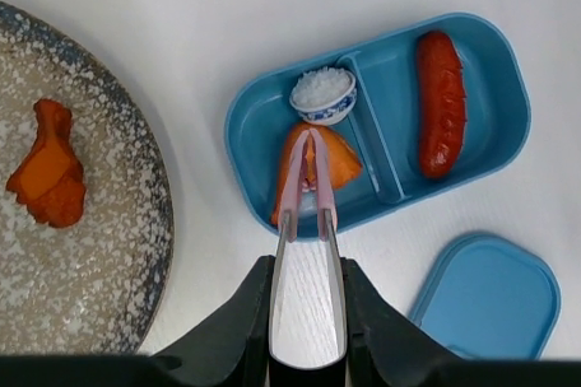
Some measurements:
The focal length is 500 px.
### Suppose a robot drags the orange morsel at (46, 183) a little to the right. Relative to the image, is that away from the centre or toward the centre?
Toward the centre.

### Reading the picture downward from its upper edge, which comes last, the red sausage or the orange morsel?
The orange morsel.

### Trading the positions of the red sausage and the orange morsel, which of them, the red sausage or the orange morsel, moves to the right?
The orange morsel.

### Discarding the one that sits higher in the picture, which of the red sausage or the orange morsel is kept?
The orange morsel.

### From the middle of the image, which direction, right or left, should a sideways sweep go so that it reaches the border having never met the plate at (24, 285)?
Right.

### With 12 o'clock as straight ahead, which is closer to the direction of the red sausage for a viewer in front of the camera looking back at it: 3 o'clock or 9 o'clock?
9 o'clock.

